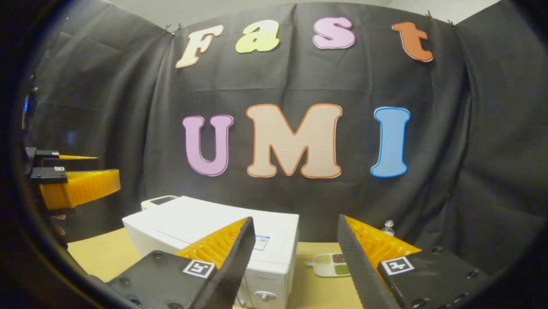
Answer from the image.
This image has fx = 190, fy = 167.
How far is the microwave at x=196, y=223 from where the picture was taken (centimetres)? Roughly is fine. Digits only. 39
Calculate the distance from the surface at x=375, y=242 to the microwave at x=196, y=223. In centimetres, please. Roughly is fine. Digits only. 41
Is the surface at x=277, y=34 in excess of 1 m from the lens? No.
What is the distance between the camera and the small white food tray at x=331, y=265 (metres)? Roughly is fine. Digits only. 0.51
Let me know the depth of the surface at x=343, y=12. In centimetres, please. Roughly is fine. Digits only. 59
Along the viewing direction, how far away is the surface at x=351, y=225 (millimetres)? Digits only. 124
